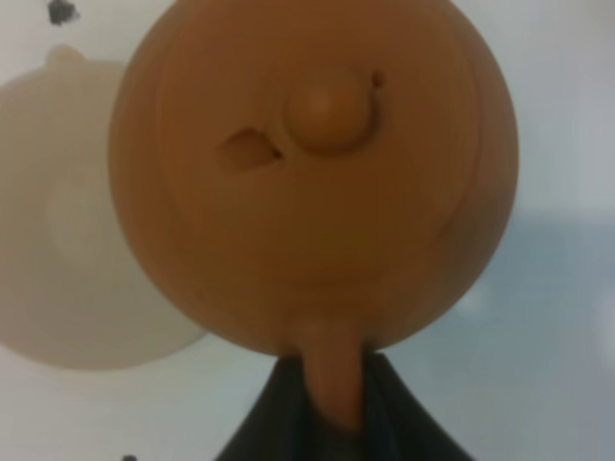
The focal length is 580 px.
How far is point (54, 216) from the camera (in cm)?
21.3
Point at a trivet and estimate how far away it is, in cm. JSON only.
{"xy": [58, 240], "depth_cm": 21.4}
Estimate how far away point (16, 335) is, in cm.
21.4
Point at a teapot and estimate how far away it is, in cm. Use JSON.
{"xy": [317, 173], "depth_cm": 12.2}
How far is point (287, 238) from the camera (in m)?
0.12
